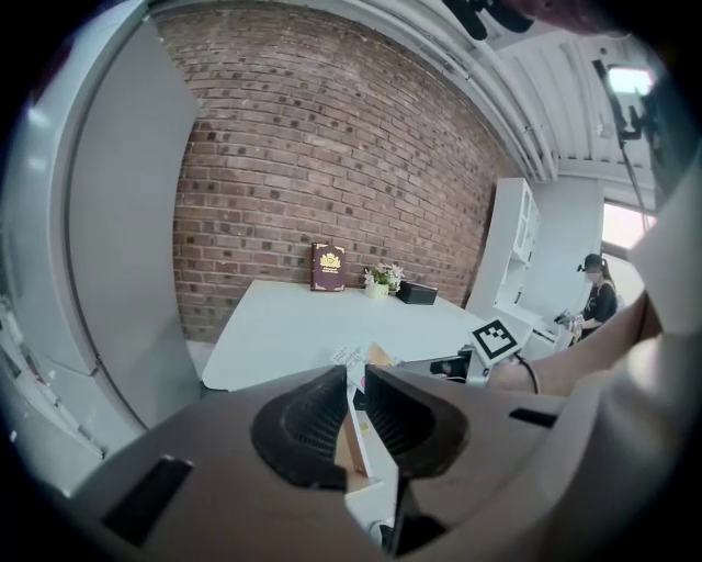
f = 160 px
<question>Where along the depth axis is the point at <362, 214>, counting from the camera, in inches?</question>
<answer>32.6in.</answer>
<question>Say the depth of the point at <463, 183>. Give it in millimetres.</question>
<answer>1008mm.</answer>
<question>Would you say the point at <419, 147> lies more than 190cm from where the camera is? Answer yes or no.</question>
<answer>No.</answer>
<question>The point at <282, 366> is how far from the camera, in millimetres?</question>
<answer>316mm.</answer>
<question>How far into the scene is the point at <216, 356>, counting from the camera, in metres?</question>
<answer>0.276m.</answer>
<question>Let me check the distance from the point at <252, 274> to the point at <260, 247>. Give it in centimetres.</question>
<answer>13.8cm.</answer>
